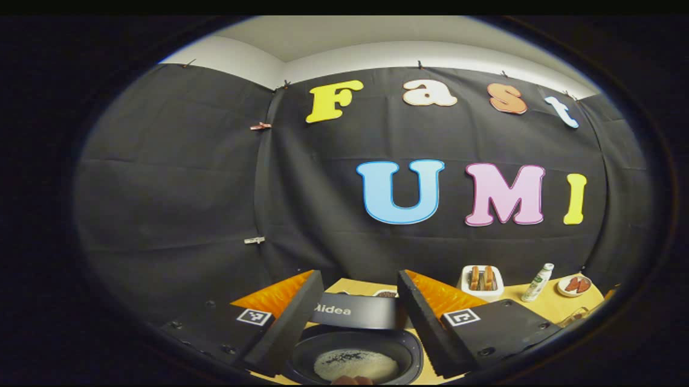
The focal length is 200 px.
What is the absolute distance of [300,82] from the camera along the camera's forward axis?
3.244 feet

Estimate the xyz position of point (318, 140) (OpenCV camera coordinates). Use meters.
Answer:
(-0.136, -0.305, 0.935)

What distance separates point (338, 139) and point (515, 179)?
32.73 inches

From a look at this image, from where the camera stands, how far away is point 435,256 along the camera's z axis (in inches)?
28.29

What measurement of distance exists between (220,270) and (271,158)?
2.475ft

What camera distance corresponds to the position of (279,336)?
62 mm

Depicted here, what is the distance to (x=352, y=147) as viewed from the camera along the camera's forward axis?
2.818 ft

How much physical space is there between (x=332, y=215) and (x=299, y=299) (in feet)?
2.584

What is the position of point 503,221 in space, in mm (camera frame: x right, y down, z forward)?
(660, 126, 592)

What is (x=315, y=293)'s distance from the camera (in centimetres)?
13.0

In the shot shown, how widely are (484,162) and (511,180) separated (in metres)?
0.156

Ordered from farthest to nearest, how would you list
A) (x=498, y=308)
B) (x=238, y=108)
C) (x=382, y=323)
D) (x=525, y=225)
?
1. (x=238, y=108)
2. (x=525, y=225)
3. (x=382, y=323)
4. (x=498, y=308)

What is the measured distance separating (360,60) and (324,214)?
1079 millimetres

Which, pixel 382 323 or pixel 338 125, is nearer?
pixel 382 323

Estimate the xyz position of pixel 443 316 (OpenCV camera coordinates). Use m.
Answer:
(0.048, 0.070, 0.068)

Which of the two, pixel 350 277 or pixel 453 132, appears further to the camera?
pixel 350 277

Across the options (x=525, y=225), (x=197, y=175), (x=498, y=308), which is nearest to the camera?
(x=498, y=308)

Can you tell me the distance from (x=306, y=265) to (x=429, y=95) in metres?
1.157

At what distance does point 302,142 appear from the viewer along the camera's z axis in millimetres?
976

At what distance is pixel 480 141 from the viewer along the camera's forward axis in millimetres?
623

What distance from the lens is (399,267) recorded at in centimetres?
78.1

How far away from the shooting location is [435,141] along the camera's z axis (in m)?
0.705

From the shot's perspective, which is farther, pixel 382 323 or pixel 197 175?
pixel 197 175
